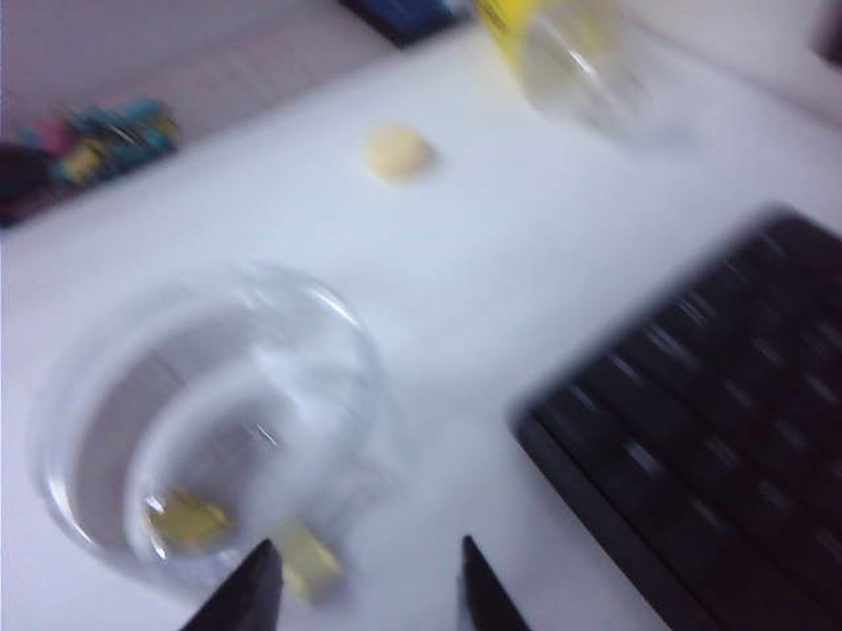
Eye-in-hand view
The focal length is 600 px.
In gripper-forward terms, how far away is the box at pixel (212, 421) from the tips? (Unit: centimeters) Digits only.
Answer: 11.8
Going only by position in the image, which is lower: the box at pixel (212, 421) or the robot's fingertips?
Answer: the robot's fingertips
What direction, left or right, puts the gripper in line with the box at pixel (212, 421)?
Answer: left
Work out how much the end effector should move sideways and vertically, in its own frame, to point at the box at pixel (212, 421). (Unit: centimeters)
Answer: left by 8.0, down by 8.1
